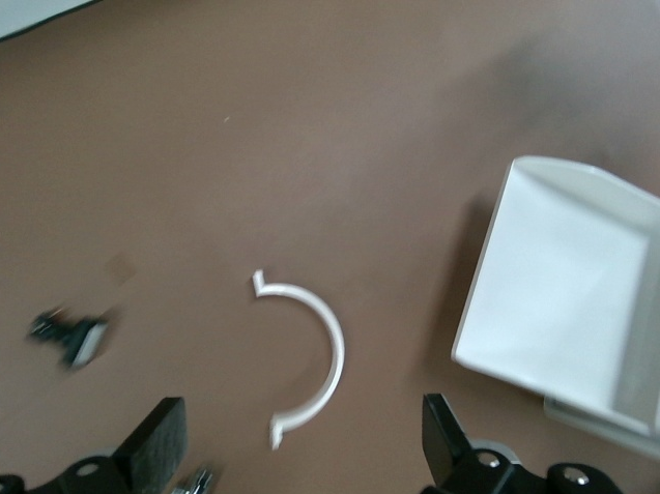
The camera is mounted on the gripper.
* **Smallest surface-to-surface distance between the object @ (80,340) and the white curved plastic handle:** 0.156 m
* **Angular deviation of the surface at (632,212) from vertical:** 22 degrees
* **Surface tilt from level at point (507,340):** 3 degrees
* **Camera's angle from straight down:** 15 degrees
